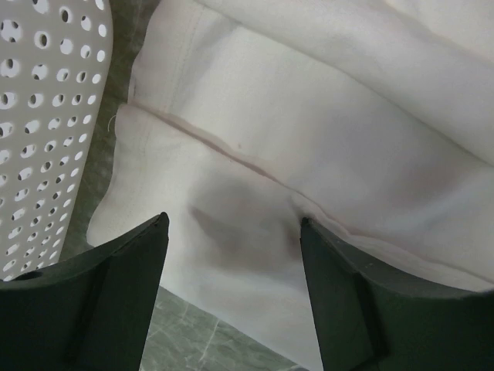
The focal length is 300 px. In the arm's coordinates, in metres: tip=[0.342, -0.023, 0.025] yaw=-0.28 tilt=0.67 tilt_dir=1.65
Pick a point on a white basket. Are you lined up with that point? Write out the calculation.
White basket: at (55, 42)
Where the gripper would land, going straight down: (240, 215)
Offset right in the picture ~ -0.065 m
Offset up in the picture ~ 0.080 m
Picture right, in the arm's axes = (cos(yaw), sin(yaw)) = (cos(-0.28), sin(-0.28)) = (0.961, -0.276)
Picture up, in the arm's axes = (-sin(yaw), cos(yaw)) = (0.276, 0.961)
Move = offset right * picture right + offset up * picture up = -0.065 * (0.961, -0.276) + 0.080 * (0.276, 0.961) = (-0.040, 0.095) m
Goal = tip + move = (0.342, -0.023) + (-0.040, 0.095) = (0.302, 0.072) m
Length of the move = sqrt((-0.040)**2 + 0.095**2) = 0.103 m
Lined up (within 0.02 m)? 0.103 >= 0.02, so no
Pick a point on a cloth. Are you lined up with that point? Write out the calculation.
Cloth: at (342, 114)
Where the gripper would land, going straight down: (240, 215)
Offset right in the picture ~ 0.046 m
Offset up in the picture ~ 0.052 m
Picture right, in the arm's axes = (cos(yaw), sin(yaw)) = (cos(-0.28), sin(-0.28)) = (0.961, -0.276)
Picture up, in the arm's axes = (-sin(yaw), cos(yaw)) = (0.276, 0.961)
Move = offset right * picture right + offset up * picture up = 0.046 * (0.961, -0.276) + 0.052 * (0.276, 0.961) = (0.059, 0.037) m
Goal = tip + move = (0.342, -0.023) + (0.059, 0.037) = (0.401, 0.014) m
Length of the move = sqrt(0.059**2 + 0.037**2) = 0.070 m
Lined up (within 0.02 m)? 0.070 >= 0.02, so no
